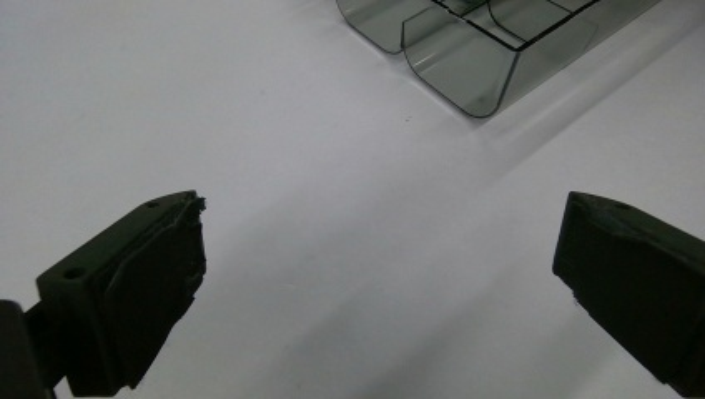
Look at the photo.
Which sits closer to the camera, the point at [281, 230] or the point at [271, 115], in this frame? the point at [281, 230]
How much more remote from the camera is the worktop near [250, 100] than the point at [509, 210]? 0.043 metres
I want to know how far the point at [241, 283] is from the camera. 0.142 metres
